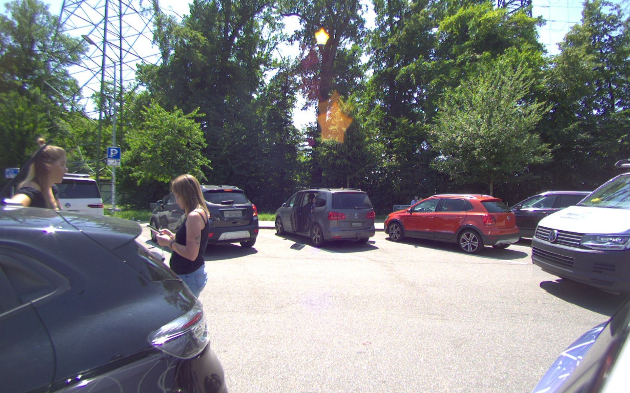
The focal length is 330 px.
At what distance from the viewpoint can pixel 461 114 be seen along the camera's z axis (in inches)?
853

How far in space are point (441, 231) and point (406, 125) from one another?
18.0m

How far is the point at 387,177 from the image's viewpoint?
83.7 feet

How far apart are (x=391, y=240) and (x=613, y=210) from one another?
236 inches

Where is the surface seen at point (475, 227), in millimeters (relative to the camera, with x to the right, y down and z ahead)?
(4221, 860, 8318)

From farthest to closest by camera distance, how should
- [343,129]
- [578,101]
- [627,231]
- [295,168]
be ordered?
[295,168]
[578,101]
[343,129]
[627,231]

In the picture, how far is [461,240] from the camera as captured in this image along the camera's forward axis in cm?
848

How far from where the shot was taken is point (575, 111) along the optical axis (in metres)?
21.1

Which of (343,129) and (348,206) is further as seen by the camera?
(343,129)

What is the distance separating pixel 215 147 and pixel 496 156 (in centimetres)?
1999

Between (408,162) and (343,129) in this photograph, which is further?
(408,162)

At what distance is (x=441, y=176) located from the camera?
25369 mm

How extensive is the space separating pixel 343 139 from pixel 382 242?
29.1 feet

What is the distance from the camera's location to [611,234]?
4314mm

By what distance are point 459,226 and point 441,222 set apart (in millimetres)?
565

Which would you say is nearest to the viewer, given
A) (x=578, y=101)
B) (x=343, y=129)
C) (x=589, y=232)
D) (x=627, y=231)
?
(x=627, y=231)

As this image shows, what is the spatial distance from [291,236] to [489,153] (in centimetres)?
1190

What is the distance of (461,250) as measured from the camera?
8.58 metres

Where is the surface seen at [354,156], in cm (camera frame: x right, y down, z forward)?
(247, -194, 1819)

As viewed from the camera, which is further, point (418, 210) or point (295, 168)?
point (295, 168)

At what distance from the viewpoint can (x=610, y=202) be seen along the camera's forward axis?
4920mm

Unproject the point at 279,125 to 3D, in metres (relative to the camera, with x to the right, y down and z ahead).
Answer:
(-2.55, -5.34, 26.83)

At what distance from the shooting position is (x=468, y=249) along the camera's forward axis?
27.3 ft
